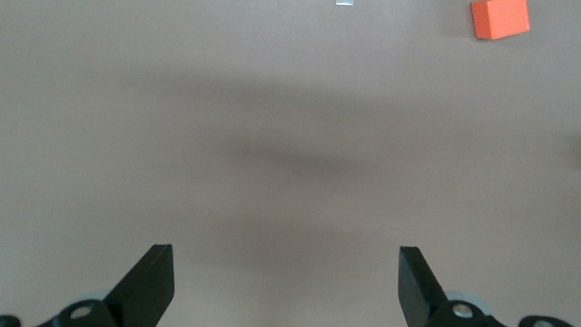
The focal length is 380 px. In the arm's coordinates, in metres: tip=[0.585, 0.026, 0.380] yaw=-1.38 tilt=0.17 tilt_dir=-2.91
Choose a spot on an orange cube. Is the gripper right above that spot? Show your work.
Orange cube: at (501, 16)
Going straight down, the gripper lands at: (301, 85)
Error right in the picture ≈ 0.255 m
Error up in the picture ≈ 0.091 m
Picture right, in the arm's axes = (cos(yaw), sin(yaw)) = (cos(-1.38), sin(-1.38)) = (0.190, -0.982)
Picture up, in the arm's axes = (-sin(yaw), cos(yaw)) = (0.982, 0.190)
Move = error right * picture right + error up * picture up = 0.255 * (0.190, -0.982) + 0.091 * (0.982, 0.190) = (0.138, -0.233) m
Goal = tip + move = (0.585, 0.026) + (0.138, -0.233) = (0.723, -0.207) m
Distance to move = sqrt(0.138^2 + (-0.233)^2) = 0.271 m
Lined up (within 0.02 m)? 0.271 >= 0.02, so no
